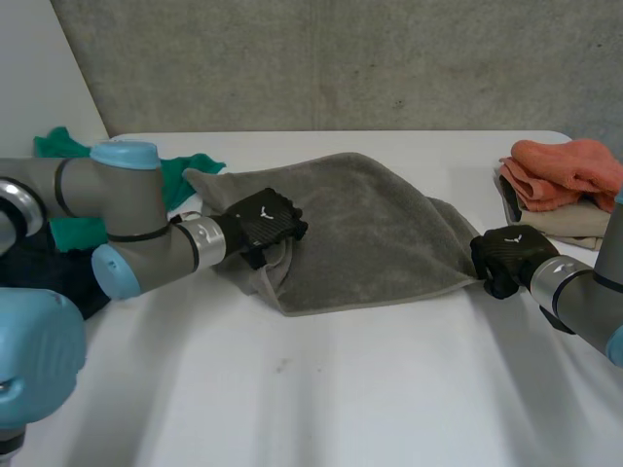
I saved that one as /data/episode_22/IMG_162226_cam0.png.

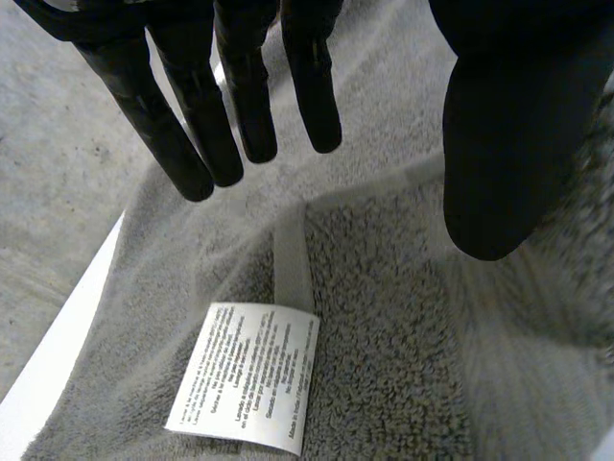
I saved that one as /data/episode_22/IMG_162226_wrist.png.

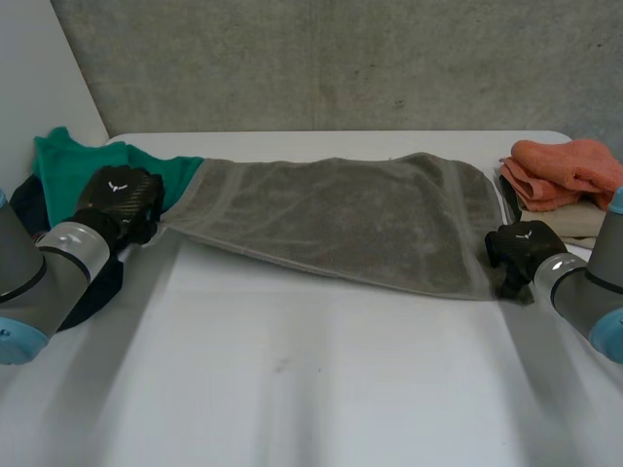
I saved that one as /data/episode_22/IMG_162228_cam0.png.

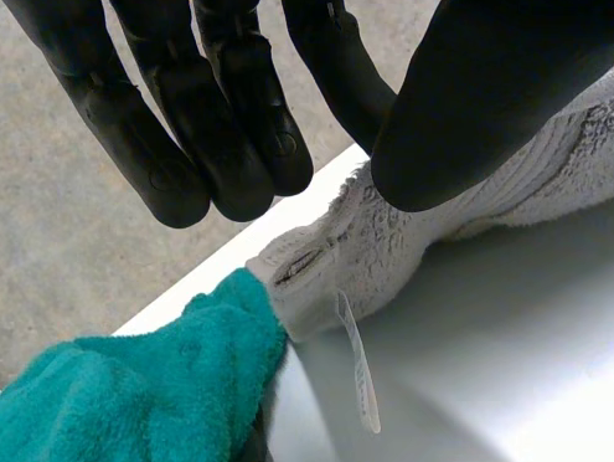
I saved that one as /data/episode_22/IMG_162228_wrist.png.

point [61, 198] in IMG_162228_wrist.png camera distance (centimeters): 55.4
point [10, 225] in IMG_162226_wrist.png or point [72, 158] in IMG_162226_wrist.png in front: point [10, 225] in IMG_162226_wrist.png
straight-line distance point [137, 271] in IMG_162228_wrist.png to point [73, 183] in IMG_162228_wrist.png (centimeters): 13.1
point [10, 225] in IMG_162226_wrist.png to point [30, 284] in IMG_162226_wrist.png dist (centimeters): 7.5
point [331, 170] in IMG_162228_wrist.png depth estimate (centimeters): 61.3
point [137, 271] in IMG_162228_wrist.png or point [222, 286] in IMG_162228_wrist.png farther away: point [137, 271] in IMG_162228_wrist.png
